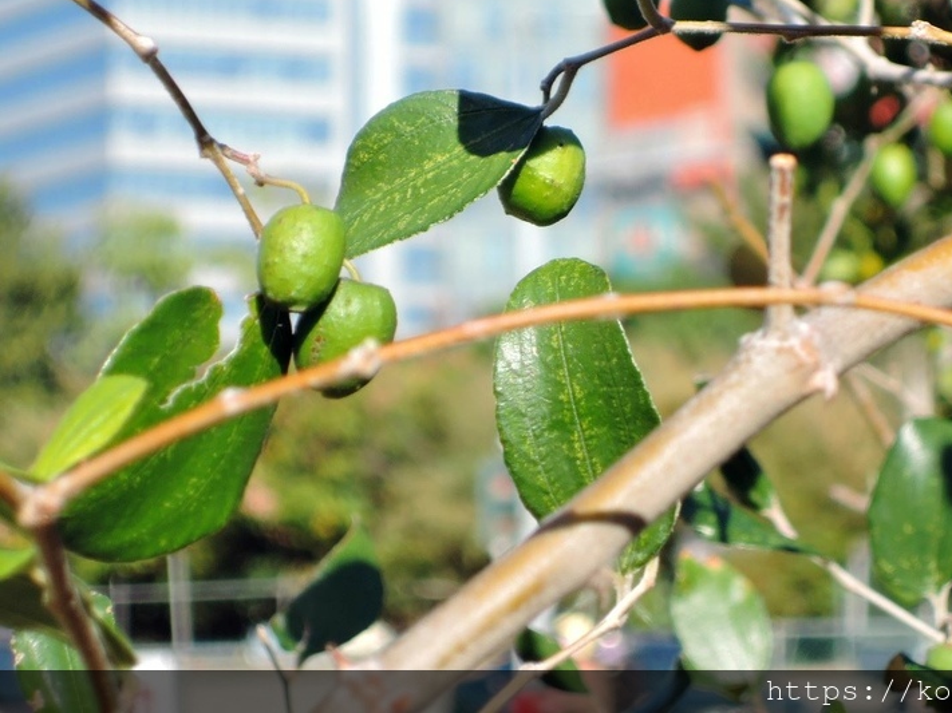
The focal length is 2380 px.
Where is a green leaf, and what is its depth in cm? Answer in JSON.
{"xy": [569, 400], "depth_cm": 38.3}
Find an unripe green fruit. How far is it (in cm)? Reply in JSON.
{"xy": [344, 327], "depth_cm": 37.7}
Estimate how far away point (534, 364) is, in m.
0.382
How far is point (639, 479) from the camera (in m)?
0.303
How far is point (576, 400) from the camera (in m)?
0.383
